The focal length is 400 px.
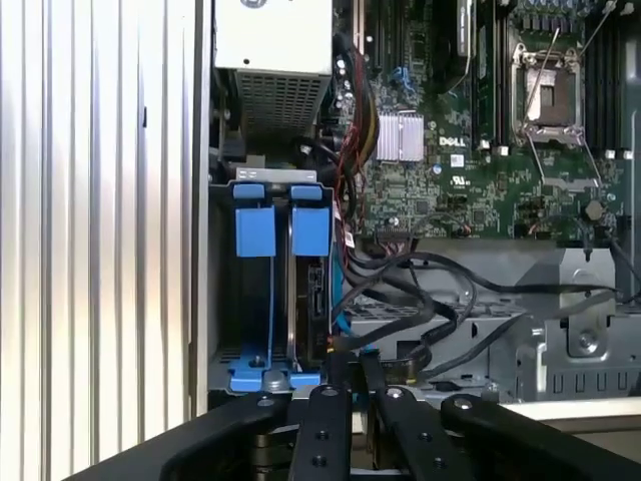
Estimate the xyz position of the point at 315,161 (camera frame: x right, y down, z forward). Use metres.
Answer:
(-0.003, -0.064, 0.303)

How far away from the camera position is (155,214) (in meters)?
0.35

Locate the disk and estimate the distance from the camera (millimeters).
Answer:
(311,295), 226 millimeters

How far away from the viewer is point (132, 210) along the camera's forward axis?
0.34m

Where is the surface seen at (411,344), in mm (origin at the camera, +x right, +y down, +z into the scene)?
(66, 72, 289)

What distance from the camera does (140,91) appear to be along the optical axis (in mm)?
348

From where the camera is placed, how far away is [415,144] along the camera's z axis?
1.189ft

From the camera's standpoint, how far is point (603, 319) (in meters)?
0.31

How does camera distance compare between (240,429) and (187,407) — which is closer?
(240,429)

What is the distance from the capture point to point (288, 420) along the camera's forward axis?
11.0cm

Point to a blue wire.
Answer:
[343,324]

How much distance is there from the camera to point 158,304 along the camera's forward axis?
1.137ft

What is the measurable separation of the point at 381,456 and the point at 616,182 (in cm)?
43.2

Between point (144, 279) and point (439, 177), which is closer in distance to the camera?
point (144, 279)

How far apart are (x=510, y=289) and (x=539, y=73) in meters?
0.22

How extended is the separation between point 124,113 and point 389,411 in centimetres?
34.4

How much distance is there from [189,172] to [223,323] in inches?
5.43

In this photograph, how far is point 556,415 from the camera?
226 mm
